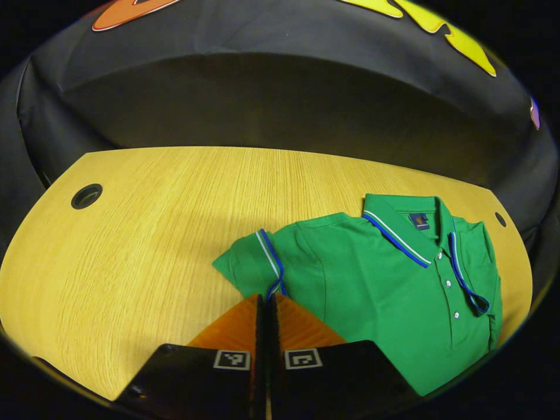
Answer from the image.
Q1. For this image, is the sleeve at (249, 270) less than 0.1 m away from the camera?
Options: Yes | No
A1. No

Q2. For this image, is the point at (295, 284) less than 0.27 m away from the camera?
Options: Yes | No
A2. Yes

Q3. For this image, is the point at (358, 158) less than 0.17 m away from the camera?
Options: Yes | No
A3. No

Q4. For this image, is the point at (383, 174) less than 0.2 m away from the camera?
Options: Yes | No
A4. No

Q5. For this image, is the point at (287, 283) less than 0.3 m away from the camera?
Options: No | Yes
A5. Yes

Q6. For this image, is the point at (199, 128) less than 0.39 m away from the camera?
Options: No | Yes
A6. Yes

